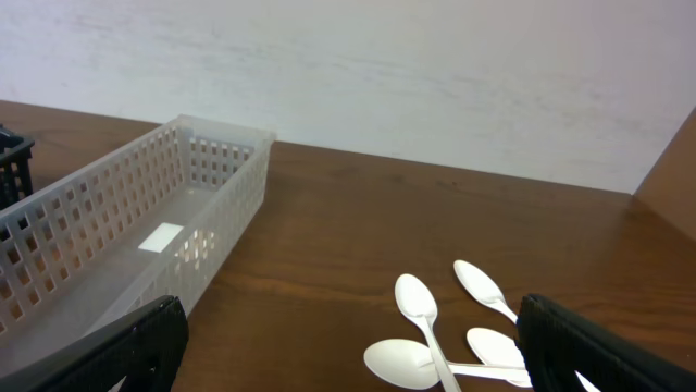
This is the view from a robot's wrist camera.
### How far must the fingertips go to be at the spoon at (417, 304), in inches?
10.4 inches from the fingertips.

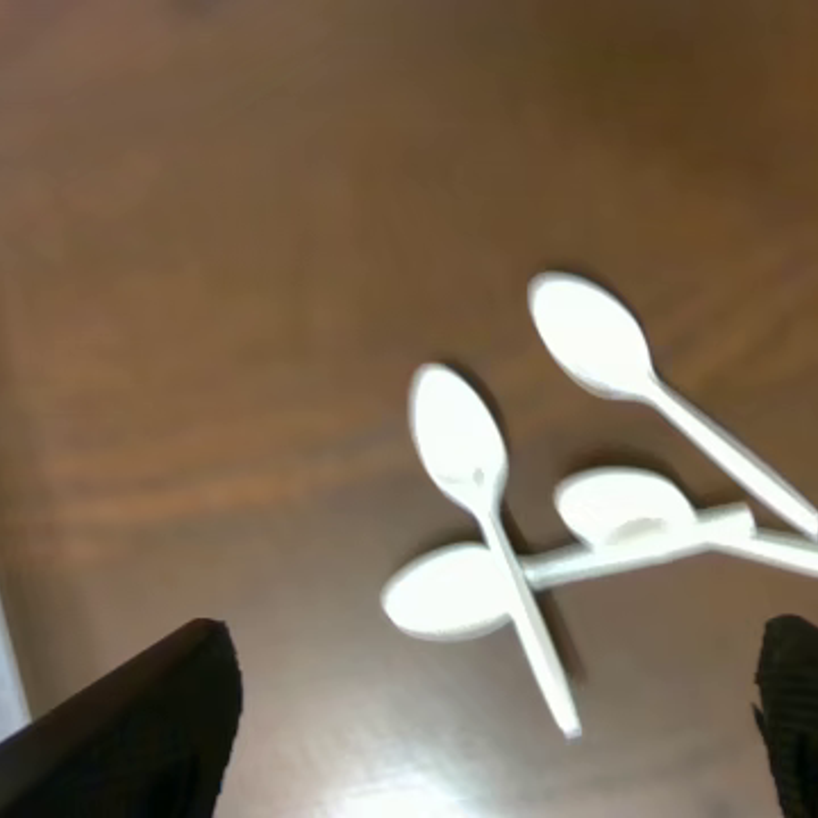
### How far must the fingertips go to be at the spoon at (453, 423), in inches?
10.1 inches from the fingertips.

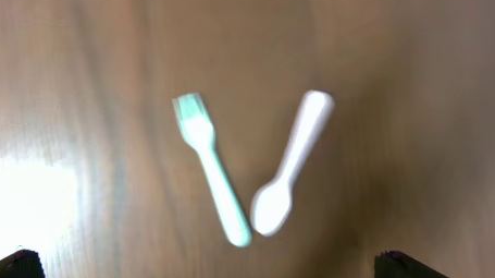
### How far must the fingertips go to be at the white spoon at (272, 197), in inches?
11.0 inches from the fingertips.

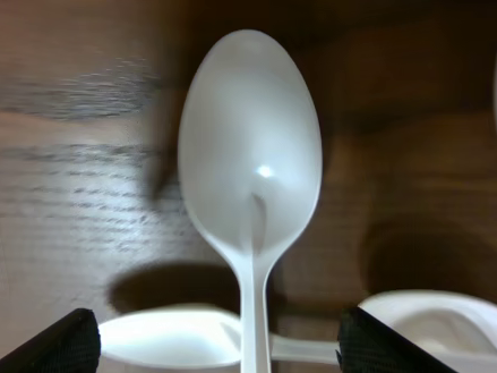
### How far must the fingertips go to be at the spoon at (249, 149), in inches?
1.9 inches from the fingertips.

